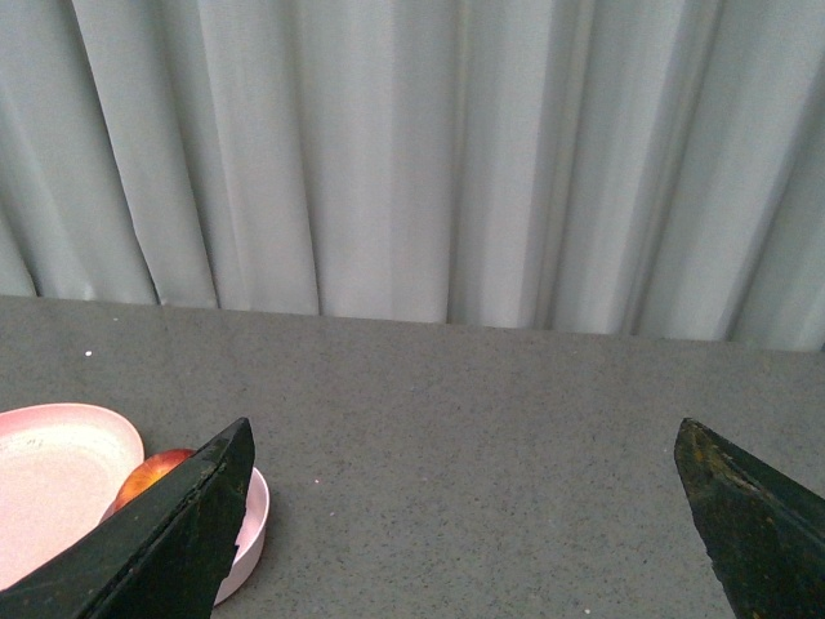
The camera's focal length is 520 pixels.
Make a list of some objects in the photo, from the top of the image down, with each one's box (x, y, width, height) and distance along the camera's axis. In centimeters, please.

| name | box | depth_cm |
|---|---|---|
| gray curtain | [0, 0, 825, 351] | 57.0 |
| pink plate | [0, 404, 144, 185] | 46.7 |

